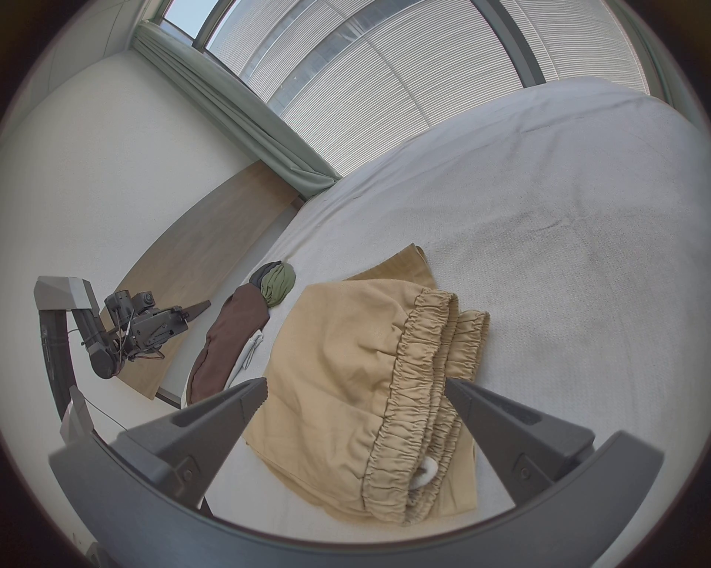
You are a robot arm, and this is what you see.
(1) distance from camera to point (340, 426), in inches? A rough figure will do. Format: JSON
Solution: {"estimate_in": 5}
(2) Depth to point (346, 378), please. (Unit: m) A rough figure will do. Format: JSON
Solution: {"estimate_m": 0.15}
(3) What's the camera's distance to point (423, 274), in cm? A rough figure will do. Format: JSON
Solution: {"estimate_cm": 19}
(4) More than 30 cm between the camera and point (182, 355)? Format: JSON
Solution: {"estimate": true}
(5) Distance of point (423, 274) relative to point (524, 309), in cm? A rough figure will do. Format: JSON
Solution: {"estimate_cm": 10}
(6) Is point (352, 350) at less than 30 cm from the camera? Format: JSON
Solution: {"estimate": true}
